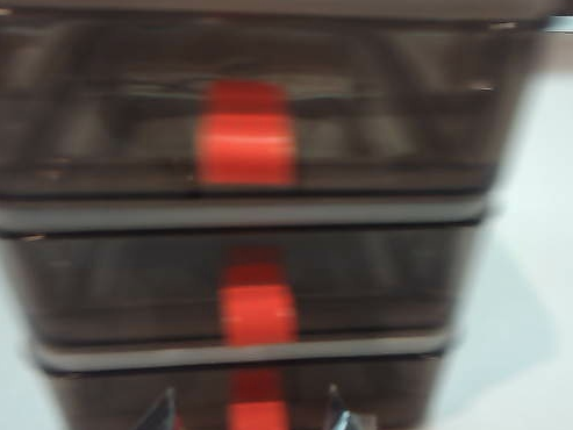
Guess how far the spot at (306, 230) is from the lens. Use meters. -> About 0.132m.
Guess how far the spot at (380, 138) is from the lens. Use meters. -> About 0.119m.
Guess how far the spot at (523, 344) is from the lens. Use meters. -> About 0.231m.
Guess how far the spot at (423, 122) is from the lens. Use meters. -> About 0.117m.
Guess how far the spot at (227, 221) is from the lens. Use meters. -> About 0.128m.
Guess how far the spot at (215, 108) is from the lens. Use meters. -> About 0.108m.
